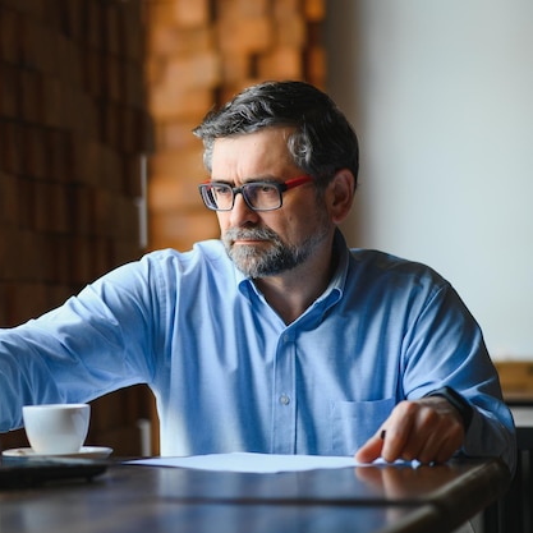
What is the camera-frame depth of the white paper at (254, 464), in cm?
227.4
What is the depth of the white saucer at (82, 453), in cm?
231.9
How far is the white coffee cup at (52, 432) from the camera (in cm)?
229.7
